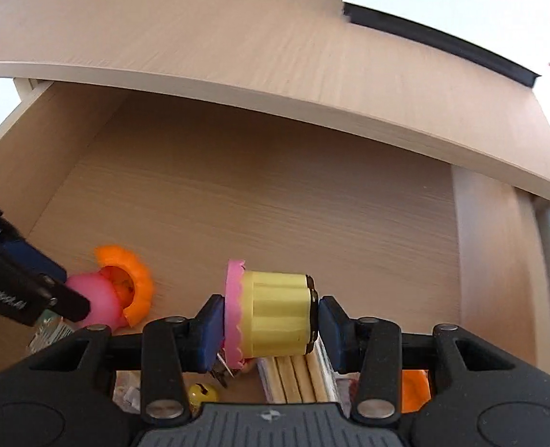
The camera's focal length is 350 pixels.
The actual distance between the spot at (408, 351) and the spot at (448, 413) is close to 3.5 centimetres.
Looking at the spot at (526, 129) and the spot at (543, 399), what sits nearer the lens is the spot at (543, 399).
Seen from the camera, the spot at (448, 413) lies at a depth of 5.3 centimetres.
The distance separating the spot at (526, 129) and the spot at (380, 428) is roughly 26.9 centimetres.
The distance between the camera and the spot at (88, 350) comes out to 7.4 centimetres.
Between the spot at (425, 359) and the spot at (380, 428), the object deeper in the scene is the spot at (425, 359).
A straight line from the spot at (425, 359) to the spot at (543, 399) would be 3.9 centimetres long.
